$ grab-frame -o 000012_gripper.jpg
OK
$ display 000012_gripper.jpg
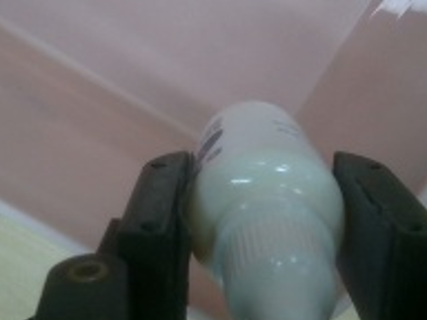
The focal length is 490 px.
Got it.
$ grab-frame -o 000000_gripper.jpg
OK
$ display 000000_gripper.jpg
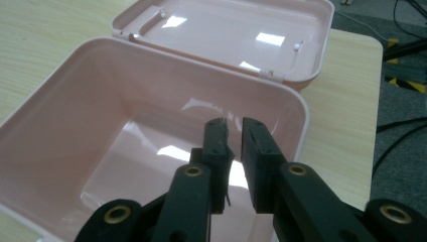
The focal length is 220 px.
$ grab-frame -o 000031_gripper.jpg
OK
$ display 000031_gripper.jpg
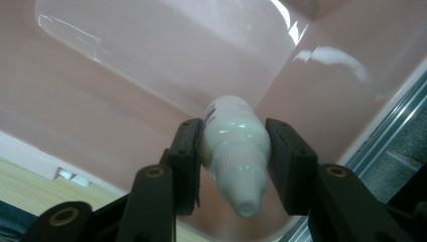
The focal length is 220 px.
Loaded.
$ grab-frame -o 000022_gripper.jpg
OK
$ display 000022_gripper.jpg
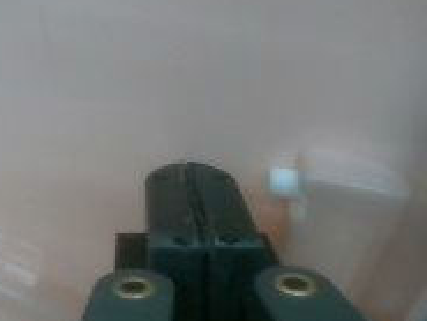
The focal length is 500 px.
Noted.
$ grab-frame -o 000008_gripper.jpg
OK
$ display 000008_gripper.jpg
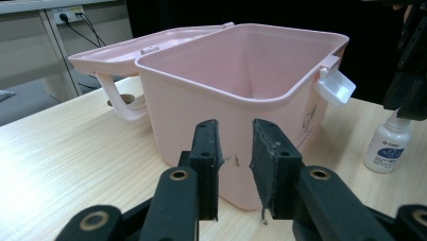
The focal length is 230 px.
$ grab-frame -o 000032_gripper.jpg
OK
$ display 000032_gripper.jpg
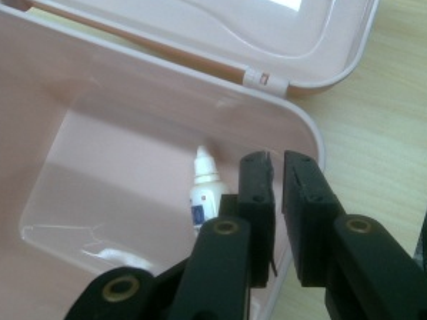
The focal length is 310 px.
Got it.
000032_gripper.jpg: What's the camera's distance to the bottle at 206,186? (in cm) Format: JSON {"estimate_cm": 23.3}
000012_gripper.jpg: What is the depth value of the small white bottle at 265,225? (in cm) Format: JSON {"estimate_cm": 7.6}
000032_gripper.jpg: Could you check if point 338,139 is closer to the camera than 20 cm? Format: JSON {"estimate": false}
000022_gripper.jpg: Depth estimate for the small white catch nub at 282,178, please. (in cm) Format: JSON {"estimate_cm": 13.3}
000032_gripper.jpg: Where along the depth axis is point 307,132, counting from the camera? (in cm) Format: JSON {"estimate_cm": 13.0}
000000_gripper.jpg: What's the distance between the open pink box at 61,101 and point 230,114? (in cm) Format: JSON {"estimate_cm": 16.5}
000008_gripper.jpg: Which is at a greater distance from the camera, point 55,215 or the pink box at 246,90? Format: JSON {"estimate": "pink box at 246,90"}
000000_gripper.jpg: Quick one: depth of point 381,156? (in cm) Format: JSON {"estimate_cm": 86.9}
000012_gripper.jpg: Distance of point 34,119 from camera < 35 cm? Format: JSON {"estimate": true}
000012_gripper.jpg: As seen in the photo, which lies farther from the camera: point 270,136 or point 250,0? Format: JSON {"estimate": "point 250,0"}
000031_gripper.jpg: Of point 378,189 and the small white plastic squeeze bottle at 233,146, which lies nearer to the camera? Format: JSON {"estimate": "small white plastic squeeze bottle at 233,146"}
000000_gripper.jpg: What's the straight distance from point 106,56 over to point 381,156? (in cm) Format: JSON {"estimate_cm": 103.5}
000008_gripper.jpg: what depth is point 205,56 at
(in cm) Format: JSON {"estimate_cm": 30.8}
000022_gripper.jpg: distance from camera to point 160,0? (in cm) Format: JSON {"estimate_cm": 11.5}
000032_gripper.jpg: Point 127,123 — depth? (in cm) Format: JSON {"estimate_cm": 28.1}
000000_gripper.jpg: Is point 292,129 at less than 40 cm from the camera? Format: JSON {"estimate": true}
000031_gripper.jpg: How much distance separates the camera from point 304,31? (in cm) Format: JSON {"estimate_cm": 18.4}
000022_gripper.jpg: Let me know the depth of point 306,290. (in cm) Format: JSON {"estimate_cm": 7.3}
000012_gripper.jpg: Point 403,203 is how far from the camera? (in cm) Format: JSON {"estimate_cm": 8.0}
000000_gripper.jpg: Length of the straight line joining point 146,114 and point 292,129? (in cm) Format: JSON {"estimate_cm": 20.9}
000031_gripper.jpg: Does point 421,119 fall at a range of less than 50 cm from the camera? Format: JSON {"estimate": false}
